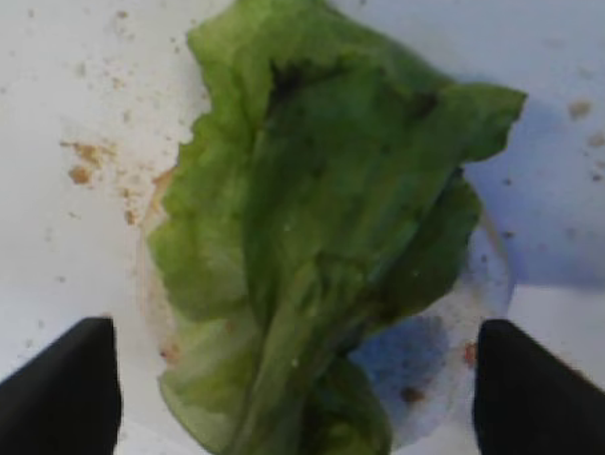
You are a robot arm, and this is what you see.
Between pixel (575, 431) and pixel (313, 206), the greater distance from the camera belongs to pixel (313, 206).
Measured point to point, pixel (313, 206) and the lettuce at (321, 276) are 0.012 m apart.
The distance from the camera to the lettuce at (321, 276) comes out to 0.109 m.
